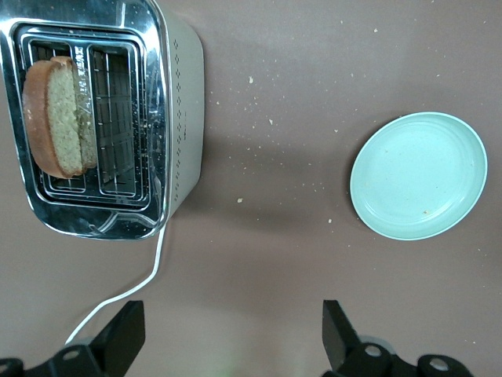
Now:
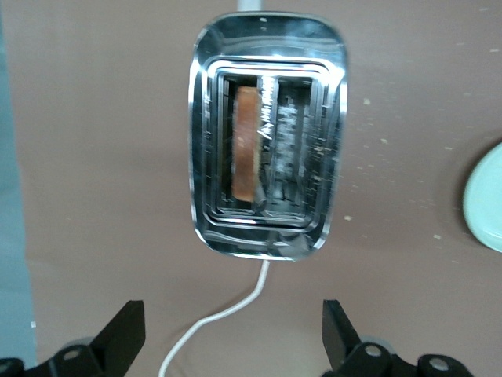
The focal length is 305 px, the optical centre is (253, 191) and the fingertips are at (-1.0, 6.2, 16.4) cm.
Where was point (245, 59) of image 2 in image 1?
[51, 24]
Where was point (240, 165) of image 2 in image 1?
[32, 138]
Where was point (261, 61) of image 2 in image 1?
[69, 28]
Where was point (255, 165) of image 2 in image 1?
[55, 139]
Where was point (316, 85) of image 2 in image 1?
[132, 56]
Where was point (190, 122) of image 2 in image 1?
[6, 93]
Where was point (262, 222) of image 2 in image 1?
[96, 201]
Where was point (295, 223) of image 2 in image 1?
[130, 203]
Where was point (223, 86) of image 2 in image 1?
[36, 54]
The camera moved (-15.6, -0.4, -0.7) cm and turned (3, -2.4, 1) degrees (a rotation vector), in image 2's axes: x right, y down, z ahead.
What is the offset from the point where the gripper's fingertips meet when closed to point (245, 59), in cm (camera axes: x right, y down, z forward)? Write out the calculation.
Match in image 1: (51, 24)
Lens distortion: small
With the camera's turn undone = (51, 24) rotated by (-3, 2.4, -1) degrees = (71, 51)
Parallax in x = 71 - 245 = -174 px
Pixels from centre = 71 - 253 = -182 px
Depth = (focal length × move right - pixels from centre × move ahead) / parallax = (305 × (-15.6) - (-182) × (-0.7)) / (-174) = (-4758 - 127.4) / (-174) = -4885.4 / (-174) = 28.1 cm
Right of the camera ≈ -0.8 cm
Down from the camera ≈ -12.3 cm
Offset = (right, down, depth) - fingertips = (-0.8, -12.3, 28.1) - (-1.0, 6.2, 16.4) = (0.2, -18.5, 11.7) cm
Between the fingers? no
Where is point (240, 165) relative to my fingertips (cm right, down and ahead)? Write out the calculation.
Match in image 1: (32, 138)
Lens distortion: small
With the camera's turn undone = (32, 138) rotated by (-3, 2.4, -1) degrees = (52, 159)
Parallax in x = 52 - 240 = -188 px
Pixels from centre = 52 - 253 = -201 px
Depth = (focal length × move right - pixels from centre × move ahead) / parallax = (305 × (-15.6) - (-201) × (-0.7)) / (-188) = (-4758 - 140.7) / (-188) = -4898.7 / (-188) = 26.1 cm
Right of the camera = (x - centre x) × depth / focal length = (240 - 253) × 26.1 / 305 = -1.1 cm
Down from the camera = (y - centre y) × depth / focal length = (165 - 191) × 26.1 / 305 = -2.2 cm
Offset = (right, down, depth) - fingertips = (-1.1, -2.2, 26.1) - (-1.0, 6.2, 16.4) = (-0.1, -8.4, 9.7) cm
Between the fingers? no
